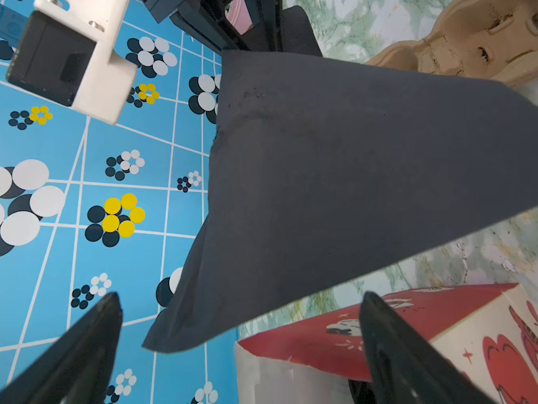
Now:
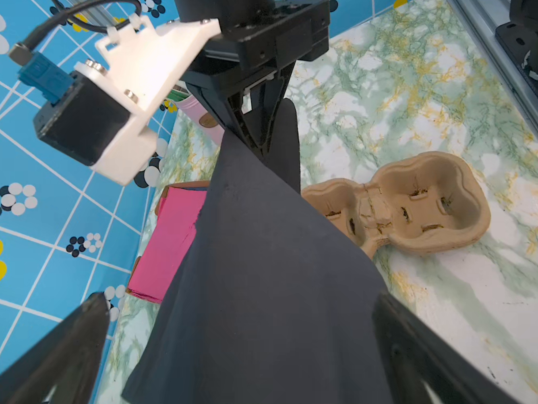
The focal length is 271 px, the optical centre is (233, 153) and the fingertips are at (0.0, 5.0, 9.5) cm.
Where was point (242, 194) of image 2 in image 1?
[267, 91]
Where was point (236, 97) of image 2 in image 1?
[213, 2]
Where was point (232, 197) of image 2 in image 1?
[257, 99]
